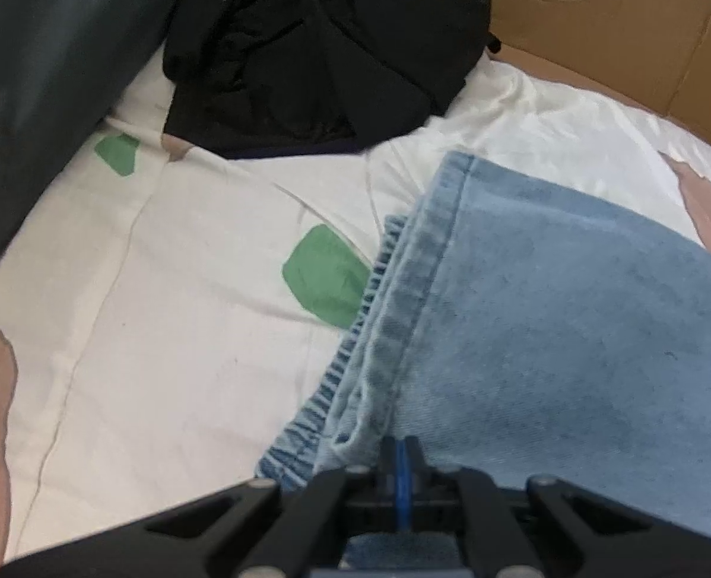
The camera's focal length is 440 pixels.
Operator: How far away from the viewer does the spot at x=154, y=246 sit?
Robot: Around 247mm.
Operator: What's the camera depth reading for the spot at x=481, y=529?
Robot: Around 67mm.
Operator: is the spot at x=675, y=361 closer than 100mm to the camera
Robot: No.
Operator: which one closer to camera, the spot at x=588, y=287 or the spot at x=67, y=63?
Robot: The spot at x=588, y=287.
Operator: Quick one: depth of the spot at x=666, y=187?
Robot: Around 334mm.
Operator: How far does the spot at x=315, y=366 lie from the point of view of this shot?
Robot: Around 207mm.
Operator: What's the straight distance from the spot at x=588, y=287 over to the spot at x=675, y=361?
Robot: Around 74mm.
Operator: Could you tell me how far apart the spot at x=154, y=246 and the spot at x=481, y=529 really are?
Robot: Around 240mm.
